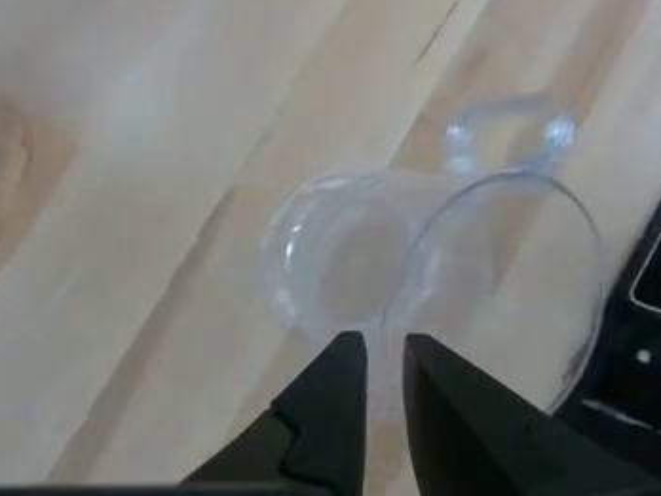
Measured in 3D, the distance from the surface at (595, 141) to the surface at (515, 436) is 23.6 cm.
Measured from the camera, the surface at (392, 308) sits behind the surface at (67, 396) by 5.1 cm.
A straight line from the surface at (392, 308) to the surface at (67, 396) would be 11.7 cm long.
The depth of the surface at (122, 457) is 19.7 cm.
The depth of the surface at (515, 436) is 6.7 cm.
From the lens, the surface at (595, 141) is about 27.2 cm away.
